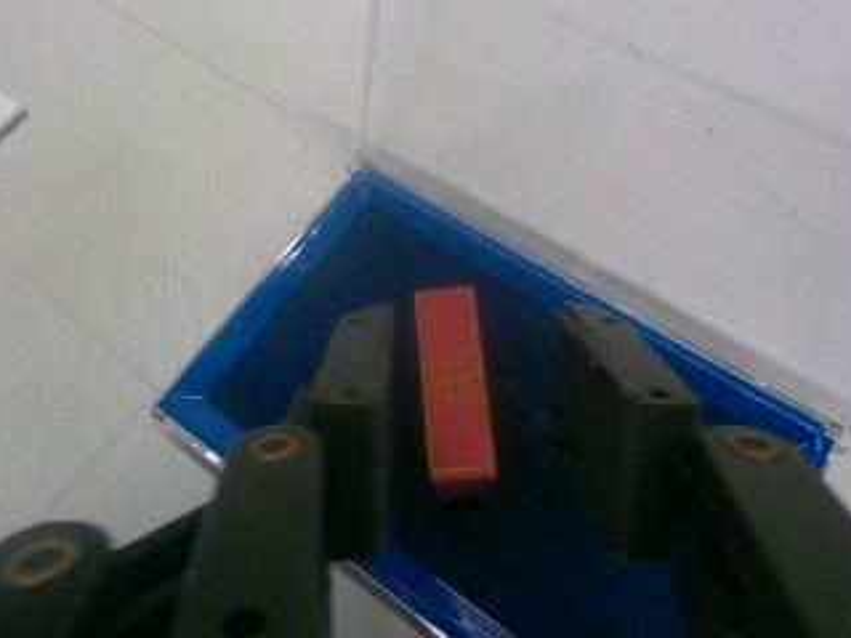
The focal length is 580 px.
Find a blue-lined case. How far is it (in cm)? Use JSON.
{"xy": [299, 285], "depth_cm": 14.9}
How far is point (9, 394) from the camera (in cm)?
16.0
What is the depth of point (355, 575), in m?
0.14
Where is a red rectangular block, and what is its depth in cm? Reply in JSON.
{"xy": [453, 386], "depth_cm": 9.7}
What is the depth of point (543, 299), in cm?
14.4
